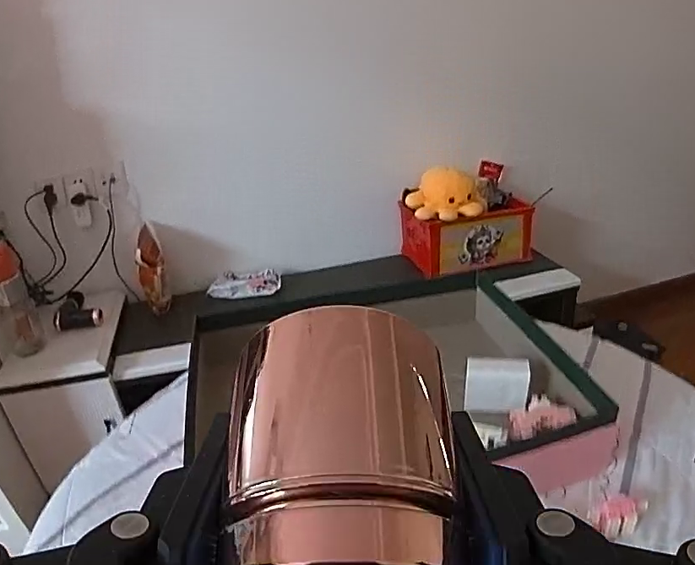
farther item, the surface at (323, 395) vs the surface at (19, 94): surface at (19, 94)
farther item, the surface at (559, 174) vs the surface at (67, 54): surface at (559, 174)
farther item, the surface at (174, 144) vs the surface at (352, 203): surface at (352, 203)
